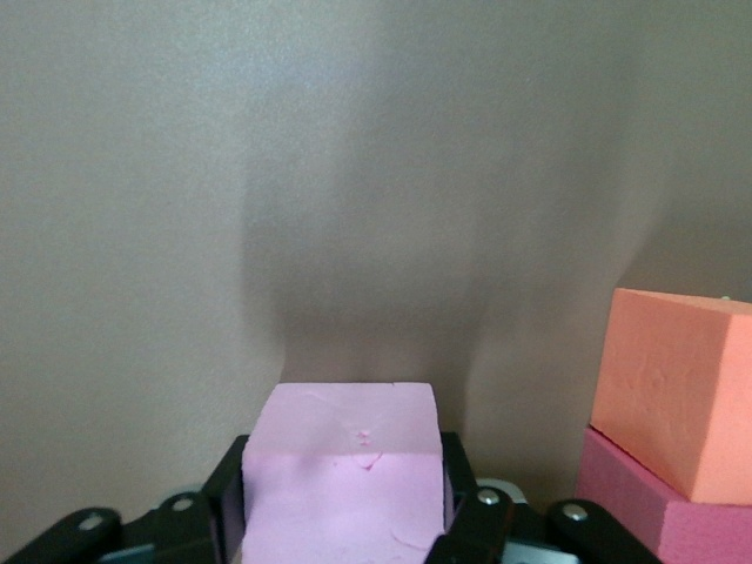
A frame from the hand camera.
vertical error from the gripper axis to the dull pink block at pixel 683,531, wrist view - Down 0.6 inches
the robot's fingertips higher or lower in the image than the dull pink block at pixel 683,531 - Higher
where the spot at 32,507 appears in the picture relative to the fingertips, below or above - Below
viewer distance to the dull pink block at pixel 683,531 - 5.6 inches
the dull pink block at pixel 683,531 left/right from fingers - Right 4.2 inches
